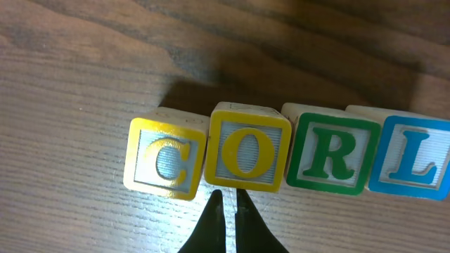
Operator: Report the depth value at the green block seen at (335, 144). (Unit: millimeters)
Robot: 83 mm.
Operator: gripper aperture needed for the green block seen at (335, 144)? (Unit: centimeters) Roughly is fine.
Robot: 3 cm.
